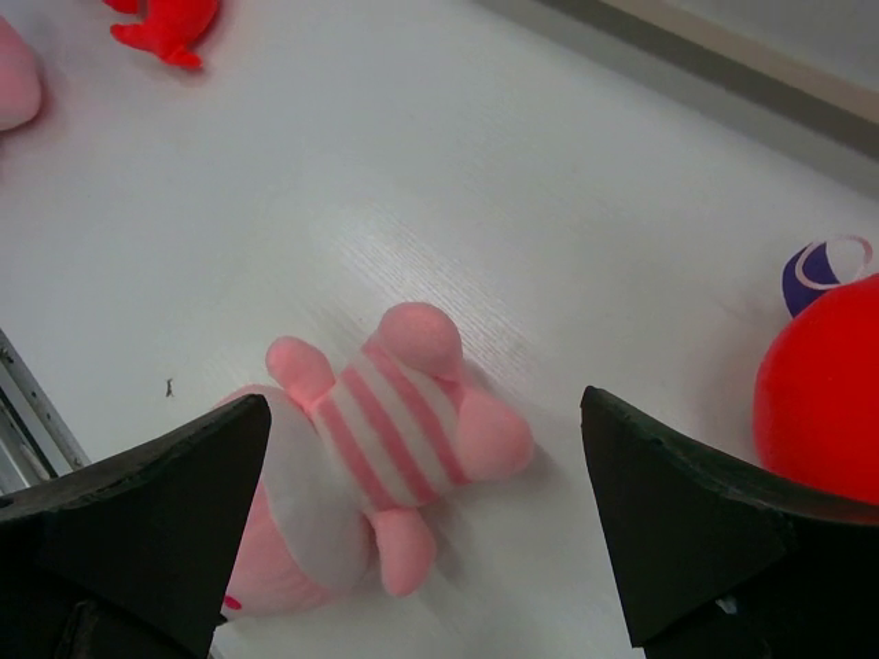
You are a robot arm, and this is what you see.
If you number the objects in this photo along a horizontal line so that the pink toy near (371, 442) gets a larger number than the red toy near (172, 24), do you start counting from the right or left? Left.
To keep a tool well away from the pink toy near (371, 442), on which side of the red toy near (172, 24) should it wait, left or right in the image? Left.
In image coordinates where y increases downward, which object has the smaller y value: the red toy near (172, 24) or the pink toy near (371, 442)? The red toy.
